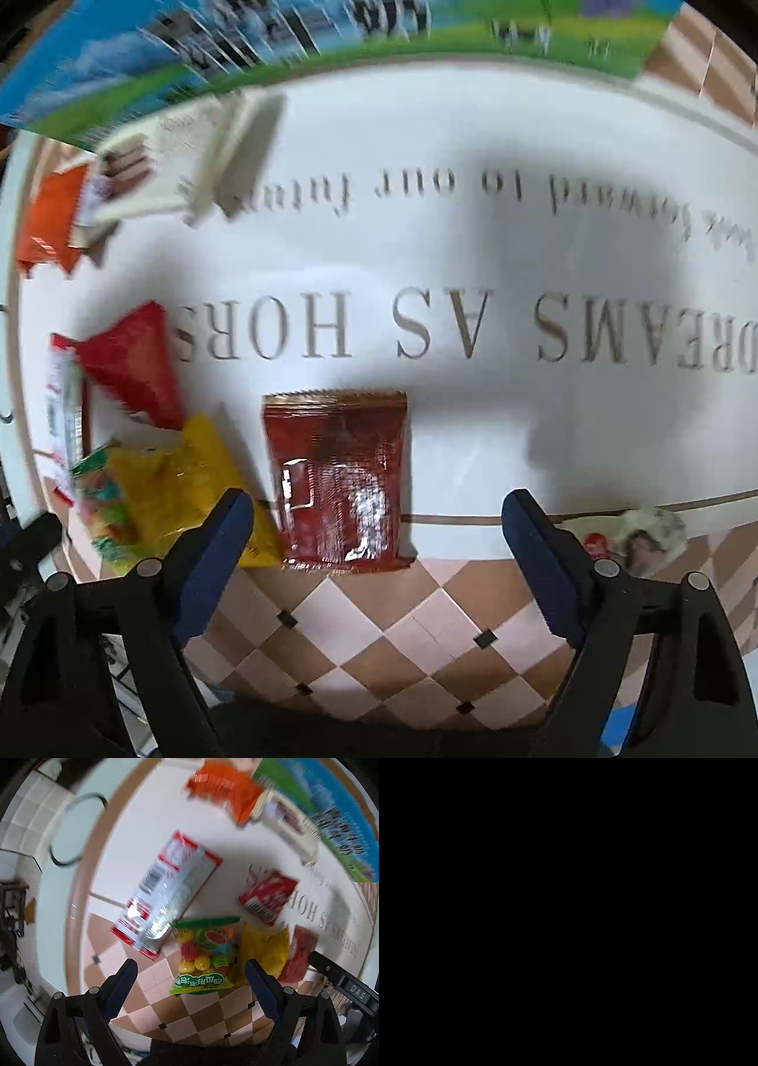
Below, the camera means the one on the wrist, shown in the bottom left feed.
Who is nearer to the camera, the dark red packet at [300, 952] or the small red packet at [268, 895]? The small red packet
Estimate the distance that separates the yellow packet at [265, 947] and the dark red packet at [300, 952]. Roughly 0.09 meters
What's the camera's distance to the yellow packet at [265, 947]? Roughly 0.16 meters
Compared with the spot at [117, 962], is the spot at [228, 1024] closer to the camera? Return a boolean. False
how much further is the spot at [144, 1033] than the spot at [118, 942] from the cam Roughly 0.03 meters
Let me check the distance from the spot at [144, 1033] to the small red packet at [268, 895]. Roughly 0.29 meters
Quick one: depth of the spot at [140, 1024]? Roughly 0.19 meters
